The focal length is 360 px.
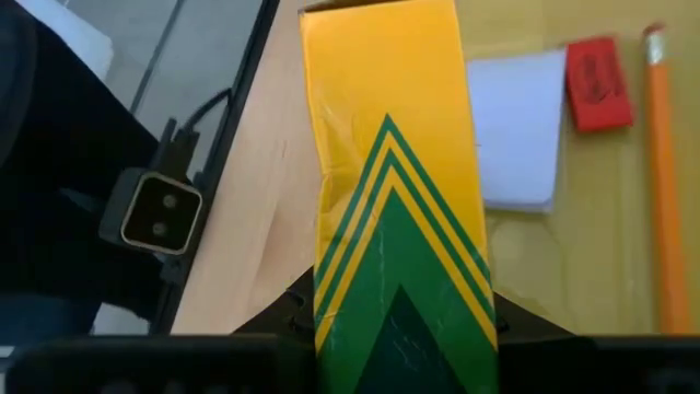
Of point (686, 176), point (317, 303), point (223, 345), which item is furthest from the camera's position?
point (686, 176)

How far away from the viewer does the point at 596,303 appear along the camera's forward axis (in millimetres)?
139

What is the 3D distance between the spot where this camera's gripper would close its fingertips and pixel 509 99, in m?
0.10

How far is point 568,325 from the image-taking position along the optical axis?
14.1cm

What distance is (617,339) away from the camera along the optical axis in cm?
3.6

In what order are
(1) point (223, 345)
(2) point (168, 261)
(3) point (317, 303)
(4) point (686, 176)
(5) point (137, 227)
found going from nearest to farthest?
(1) point (223, 345) → (3) point (317, 303) → (4) point (686, 176) → (5) point (137, 227) → (2) point (168, 261)

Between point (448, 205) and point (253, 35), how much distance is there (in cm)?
28.5

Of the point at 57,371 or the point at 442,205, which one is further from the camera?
the point at 442,205

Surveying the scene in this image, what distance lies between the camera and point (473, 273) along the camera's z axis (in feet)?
0.20

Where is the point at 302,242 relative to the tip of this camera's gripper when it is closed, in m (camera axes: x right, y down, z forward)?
(-0.036, 0.006, 0.094)

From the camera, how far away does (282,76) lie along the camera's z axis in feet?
0.84

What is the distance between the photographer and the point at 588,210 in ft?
0.49

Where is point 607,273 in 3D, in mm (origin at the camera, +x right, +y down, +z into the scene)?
(105, 30, 140)

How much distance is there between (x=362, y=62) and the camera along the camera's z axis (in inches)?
2.68

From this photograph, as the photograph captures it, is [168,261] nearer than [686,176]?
No

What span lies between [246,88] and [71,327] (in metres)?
0.89

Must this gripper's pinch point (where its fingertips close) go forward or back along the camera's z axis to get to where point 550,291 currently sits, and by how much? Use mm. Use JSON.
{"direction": "forward", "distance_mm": 38}

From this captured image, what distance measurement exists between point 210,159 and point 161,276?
8.9 centimetres

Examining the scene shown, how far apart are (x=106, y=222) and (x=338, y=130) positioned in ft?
0.64

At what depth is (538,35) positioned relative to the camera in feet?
0.59

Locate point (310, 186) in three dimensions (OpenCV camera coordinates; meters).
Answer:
(-0.023, -0.008, 0.214)

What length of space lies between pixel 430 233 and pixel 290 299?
0.100ft

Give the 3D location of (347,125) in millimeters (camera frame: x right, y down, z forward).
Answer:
(0, -14, 67)

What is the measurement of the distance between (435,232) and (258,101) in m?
0.23

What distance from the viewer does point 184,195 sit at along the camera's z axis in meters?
0.23

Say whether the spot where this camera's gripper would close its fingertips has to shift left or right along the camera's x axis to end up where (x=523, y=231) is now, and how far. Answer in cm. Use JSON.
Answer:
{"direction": "right", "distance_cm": 7.0}

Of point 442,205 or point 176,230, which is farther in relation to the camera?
point 176,230
